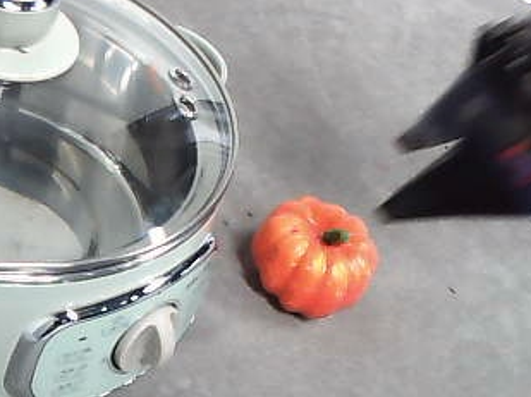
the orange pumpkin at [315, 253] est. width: 8.1 cm
